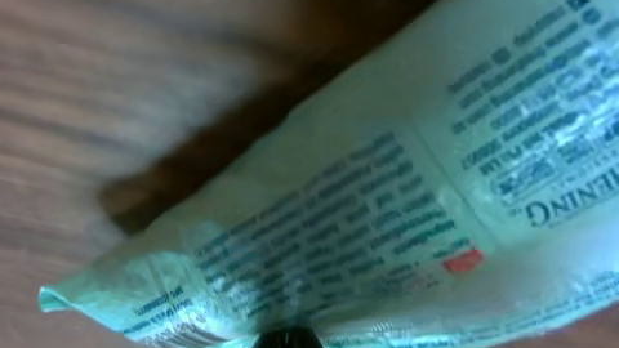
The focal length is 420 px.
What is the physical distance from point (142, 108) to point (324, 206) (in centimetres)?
4.3

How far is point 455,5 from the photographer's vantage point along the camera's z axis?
0.224 ft

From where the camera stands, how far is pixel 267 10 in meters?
0.074

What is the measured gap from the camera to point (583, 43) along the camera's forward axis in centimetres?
6.6

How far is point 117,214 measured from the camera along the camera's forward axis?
0.102m

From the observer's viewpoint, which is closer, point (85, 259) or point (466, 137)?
point (466, 137)

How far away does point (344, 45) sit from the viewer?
0.256 ft

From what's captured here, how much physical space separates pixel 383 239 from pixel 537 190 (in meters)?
0.028

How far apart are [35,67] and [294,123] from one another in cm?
5.3

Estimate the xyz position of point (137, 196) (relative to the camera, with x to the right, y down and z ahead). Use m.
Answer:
(-0.042, 0.005, 0.099)

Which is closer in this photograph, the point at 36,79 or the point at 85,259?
the point at 36,79

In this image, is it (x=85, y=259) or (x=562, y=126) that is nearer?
(x=562, y=126)

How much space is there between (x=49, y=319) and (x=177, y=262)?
0.075 metres

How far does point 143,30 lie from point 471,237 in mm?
72

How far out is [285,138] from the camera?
7.9 centimetres

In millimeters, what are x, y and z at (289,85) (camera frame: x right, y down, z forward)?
(-4, -17, 82)

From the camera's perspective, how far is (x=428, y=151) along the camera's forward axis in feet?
0.240

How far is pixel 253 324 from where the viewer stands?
9.3cm

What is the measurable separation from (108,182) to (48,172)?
14mm

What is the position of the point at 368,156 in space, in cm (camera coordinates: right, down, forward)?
(1.0, -0.3, 7.5)

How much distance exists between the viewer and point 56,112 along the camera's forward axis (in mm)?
86
